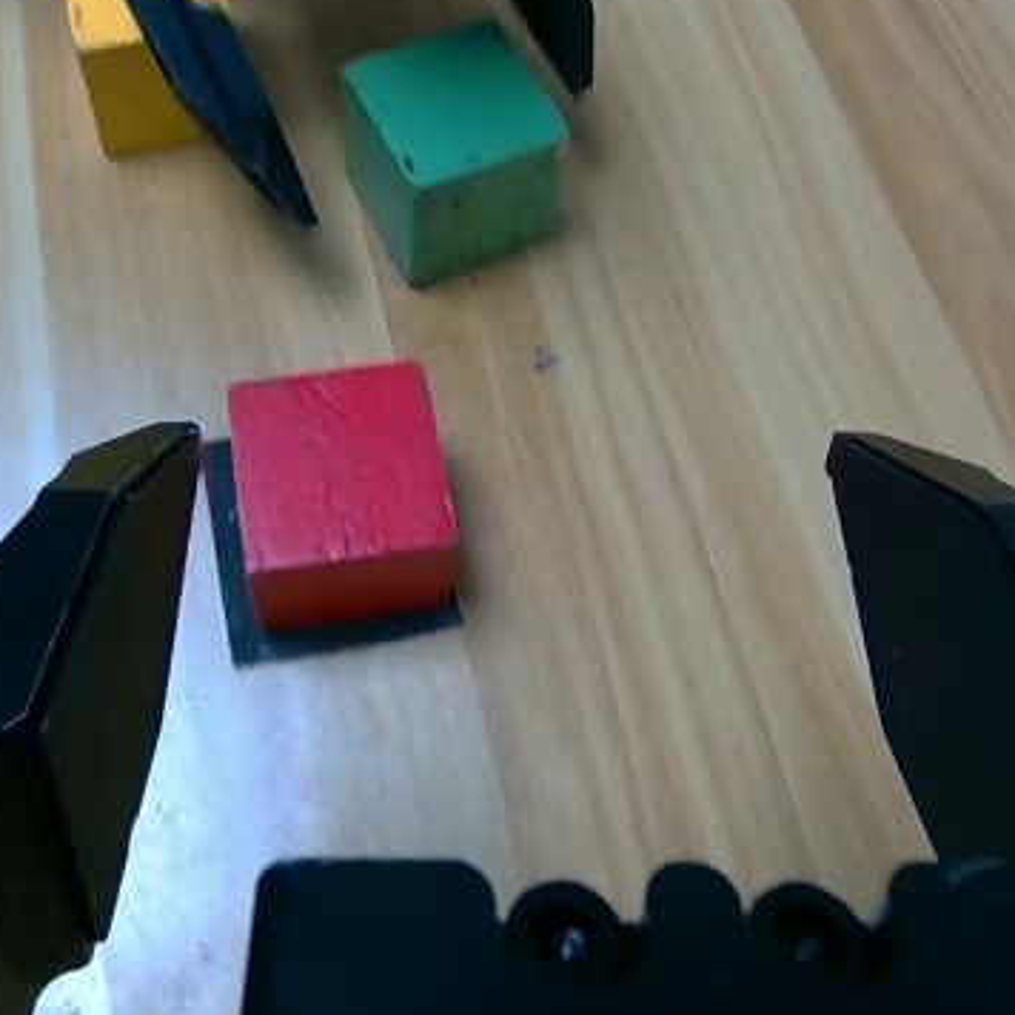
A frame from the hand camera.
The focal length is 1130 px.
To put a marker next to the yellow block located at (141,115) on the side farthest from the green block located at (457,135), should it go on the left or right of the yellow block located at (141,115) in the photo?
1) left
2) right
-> 1
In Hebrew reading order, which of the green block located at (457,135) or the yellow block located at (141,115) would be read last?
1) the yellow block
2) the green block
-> 1
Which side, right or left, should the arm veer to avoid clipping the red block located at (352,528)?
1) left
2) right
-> 2
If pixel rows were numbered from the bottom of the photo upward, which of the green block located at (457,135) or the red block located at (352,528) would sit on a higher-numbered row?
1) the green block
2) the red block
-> 1
